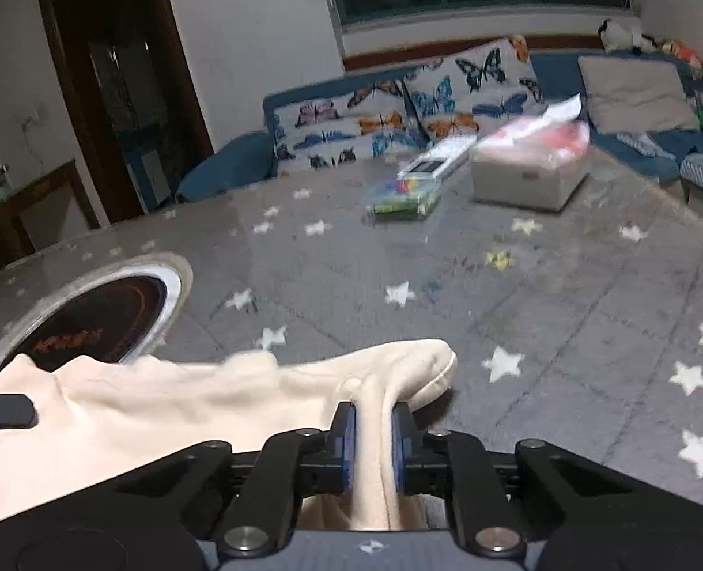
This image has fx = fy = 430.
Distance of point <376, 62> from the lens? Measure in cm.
Roughly 205.6 cm.
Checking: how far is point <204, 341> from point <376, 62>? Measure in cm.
Roughly 216.0 cm.
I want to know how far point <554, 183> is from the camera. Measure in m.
Roughly 0.323 m.
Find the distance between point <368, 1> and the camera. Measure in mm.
Roughly 2321 mm.
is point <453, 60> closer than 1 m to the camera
No.
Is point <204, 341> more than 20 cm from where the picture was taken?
Yes.
